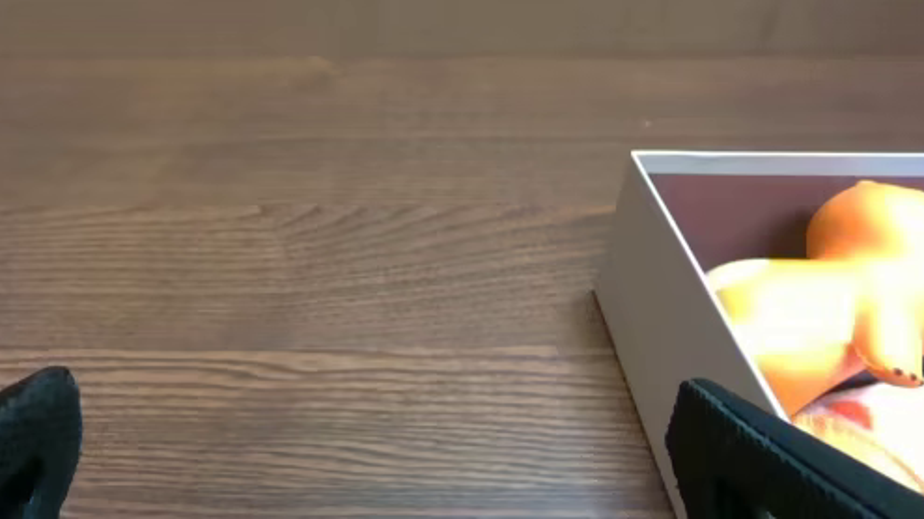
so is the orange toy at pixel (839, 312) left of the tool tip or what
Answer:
nope
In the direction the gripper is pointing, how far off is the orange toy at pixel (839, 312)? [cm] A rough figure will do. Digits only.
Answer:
11
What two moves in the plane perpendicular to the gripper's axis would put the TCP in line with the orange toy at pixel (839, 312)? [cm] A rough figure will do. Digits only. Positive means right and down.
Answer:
17, 7
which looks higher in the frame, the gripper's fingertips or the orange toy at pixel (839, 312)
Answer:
the orange toy at pixel (839, 312)
